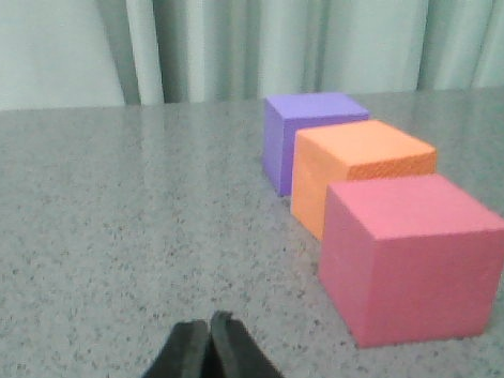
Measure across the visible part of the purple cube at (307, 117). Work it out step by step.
Real size: about 7.6 cm
Endpoints: (262, 161), (334, 92)
Size in the image = sqrt((334 - 262)^2 + (161 - 92)^2) = 100 px
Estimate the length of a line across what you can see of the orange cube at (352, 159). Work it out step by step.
Real size: about 7.6 cm
Endpoints: (292, 195), (400, 131)
Size in the image = sqrt((400 - 292)^2 + (195 - 131)^2) = 126 px
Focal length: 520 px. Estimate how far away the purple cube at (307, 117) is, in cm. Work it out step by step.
Depth = focal length * real size / size in the image = 520 * 7.6 / 100 = 39.5 cm
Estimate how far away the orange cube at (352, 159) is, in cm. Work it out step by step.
Depth = focal length * real size / size in the image = 520 * 7.6 / 126 = 31.4 cm
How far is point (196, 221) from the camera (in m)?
0.353
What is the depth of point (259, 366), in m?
0.096
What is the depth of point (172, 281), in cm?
29.1
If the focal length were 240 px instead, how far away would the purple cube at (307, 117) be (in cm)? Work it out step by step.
Depth = focal length * real size / size in the image = 240 * 7.6 / 100 = 18.2 cm
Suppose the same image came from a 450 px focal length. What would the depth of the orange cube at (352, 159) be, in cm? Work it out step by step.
Depth = focal length * real size / size in the image = 450 * 7.6 / 126 = 27.1 cm
